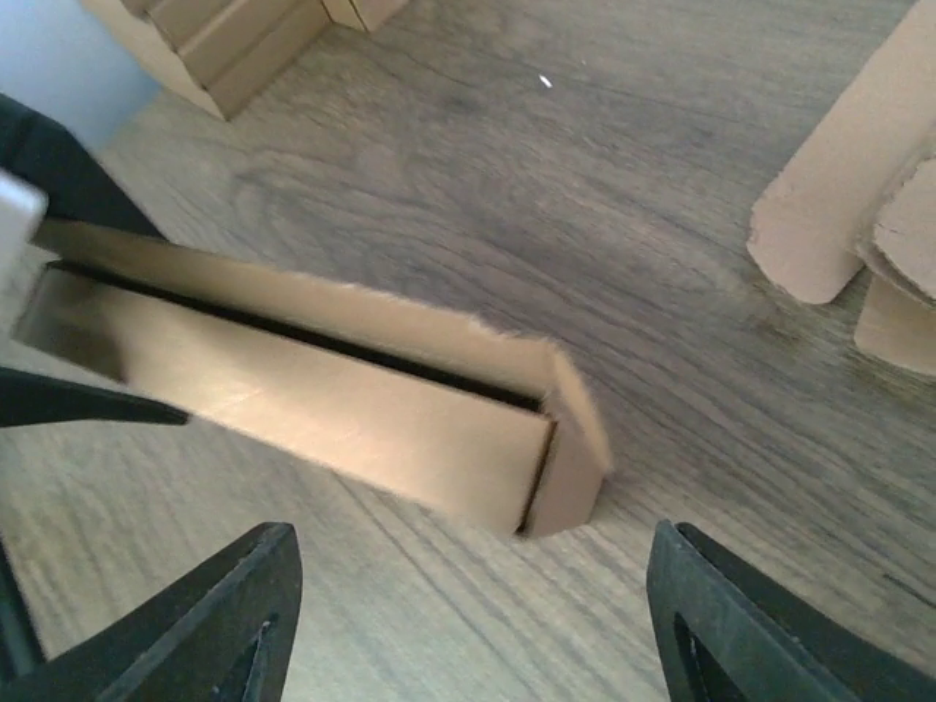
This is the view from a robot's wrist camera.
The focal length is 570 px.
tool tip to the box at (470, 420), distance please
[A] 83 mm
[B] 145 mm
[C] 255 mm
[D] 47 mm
[D]
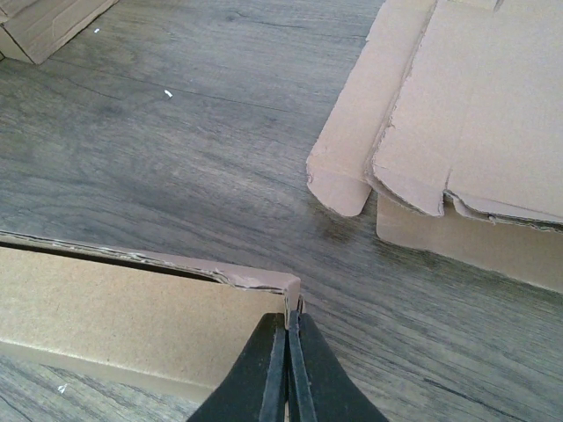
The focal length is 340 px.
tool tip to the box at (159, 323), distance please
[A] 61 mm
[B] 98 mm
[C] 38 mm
[C]
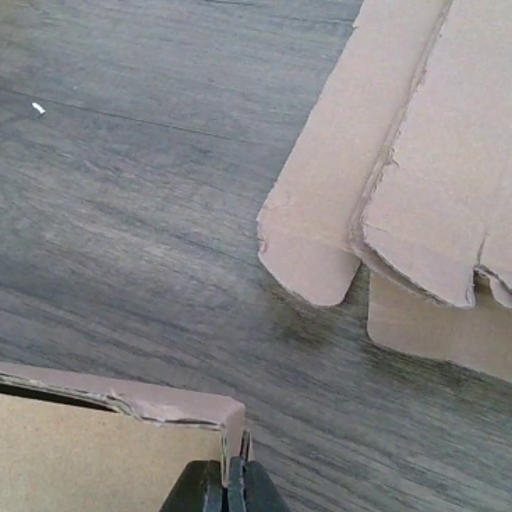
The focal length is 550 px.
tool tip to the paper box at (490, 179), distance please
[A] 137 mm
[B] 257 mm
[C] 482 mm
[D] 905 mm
[B]
